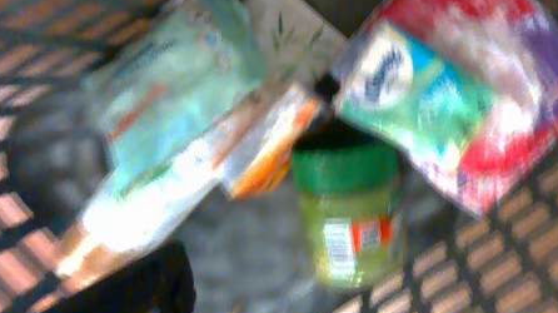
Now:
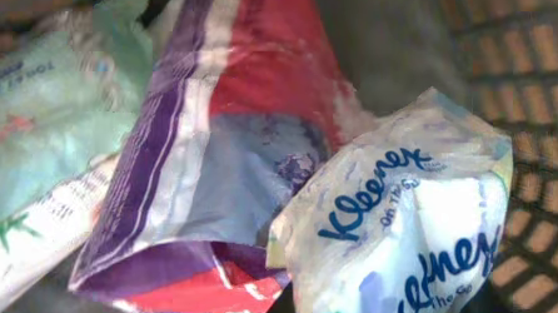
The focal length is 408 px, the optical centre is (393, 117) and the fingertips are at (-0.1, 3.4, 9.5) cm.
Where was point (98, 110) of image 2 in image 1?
[213, 74]
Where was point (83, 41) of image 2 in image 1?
[196, 18]
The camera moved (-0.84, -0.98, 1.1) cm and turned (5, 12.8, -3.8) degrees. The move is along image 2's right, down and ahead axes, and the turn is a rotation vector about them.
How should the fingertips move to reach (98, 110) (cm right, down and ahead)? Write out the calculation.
Same point in image 1: (213, 74)
Lens distortion: small
With the camera's turn undone = (213, 74) rotated by (-5, -12.8, 3.8) degrees = (95, 90)
Parallax in y = 90 - 110 = -20 px
Pixels from centre = 90 - 117 = -27 px
Depth = (focal length * move down - pixels from centre * move ahead) / parallax = (408 * (-0.98) - (-27) * 1.1) / (-20) = (-399.84 - (-29.7)) / (-20) = -370.14 / (-20) = 18.5 cm
Right of the camera ≈ -13.6 cm
Down from the camera ≈ -0.3 cm
Offset = (right, down, depth) - fingertips = (-13.6, -0.3, 18.5) - (-0.1, 3.4, 9.5) = (-13.5, -3.7, 9.0) cm
Would the fingertips close on that exact spot? no
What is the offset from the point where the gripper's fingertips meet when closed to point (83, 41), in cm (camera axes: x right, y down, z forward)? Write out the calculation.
Same point in image 1: (196, 18)
Lens distortion: small, but the shift is too small to rely on once the turn is undone
Depth ≈ 18.0 cm
Right of the camera ≈ -13.9 cm
Down from the camera ≈ -3.4 cm
Offset = (right, down, depth) - fingertips = (-13.9, -3.4, 18.0) - (-0.1, 3.4, 9.5) = (-13.8, -6.8, 8.5) cm
Would the fingertips close on that exact spot? no
